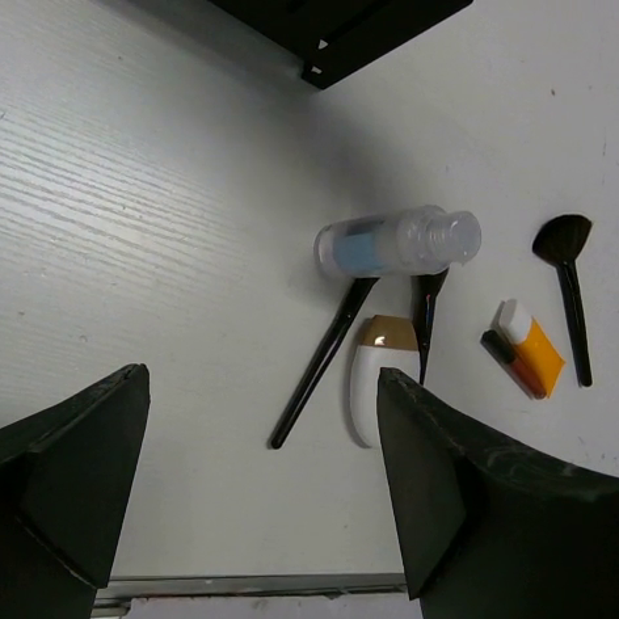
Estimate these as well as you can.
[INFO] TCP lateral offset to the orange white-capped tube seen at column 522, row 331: right 22.8 cm
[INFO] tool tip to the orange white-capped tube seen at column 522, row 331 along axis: 21.1 cm
